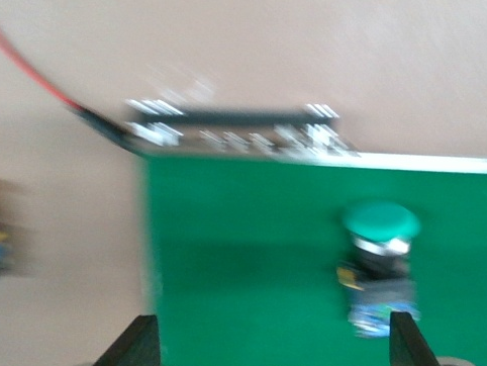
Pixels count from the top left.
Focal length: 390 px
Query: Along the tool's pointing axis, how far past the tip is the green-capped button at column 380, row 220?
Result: 3.0 inches
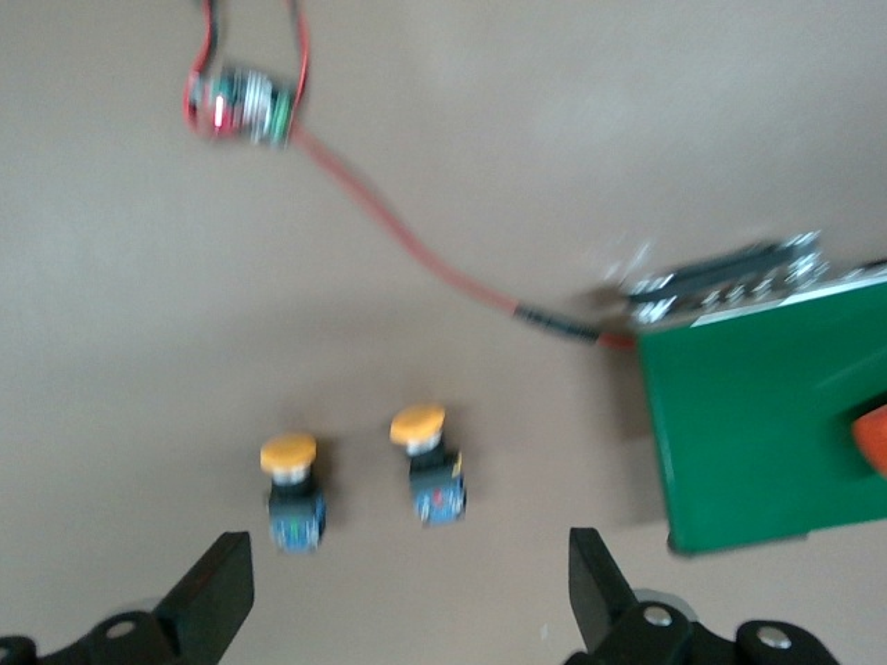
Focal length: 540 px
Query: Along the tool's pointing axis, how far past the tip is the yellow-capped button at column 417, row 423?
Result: 8.2 inches
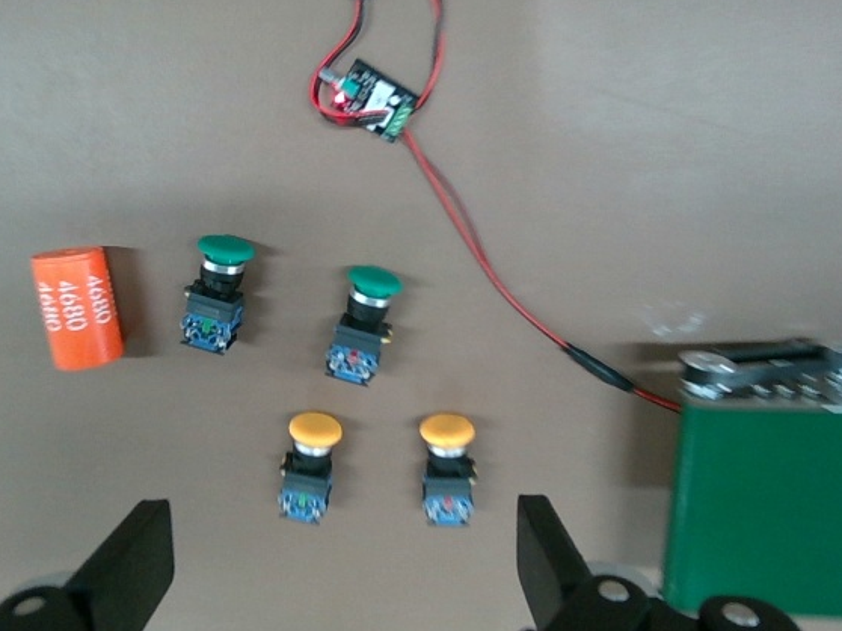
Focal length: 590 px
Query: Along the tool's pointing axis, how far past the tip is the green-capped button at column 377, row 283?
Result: 9.3 inches
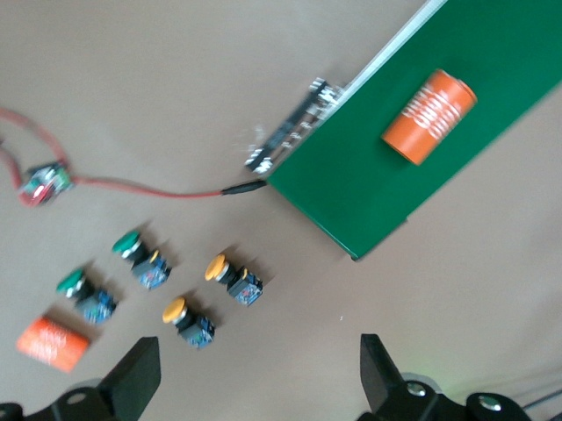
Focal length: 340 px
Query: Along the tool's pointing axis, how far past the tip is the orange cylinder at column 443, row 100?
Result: 6.8 inches
